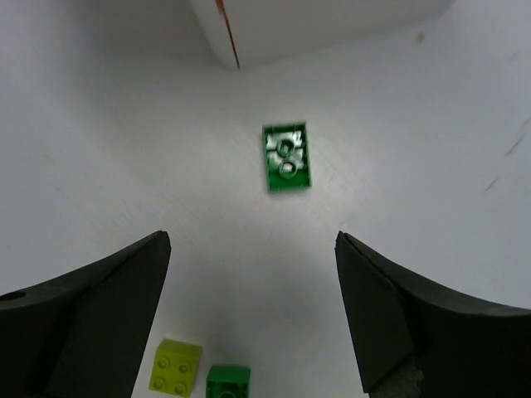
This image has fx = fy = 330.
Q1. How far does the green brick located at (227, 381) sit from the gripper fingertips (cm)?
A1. 13.8 cm

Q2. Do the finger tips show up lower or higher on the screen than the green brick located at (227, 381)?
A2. higher

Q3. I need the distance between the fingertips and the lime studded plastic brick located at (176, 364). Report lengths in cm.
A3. 14.6 cm

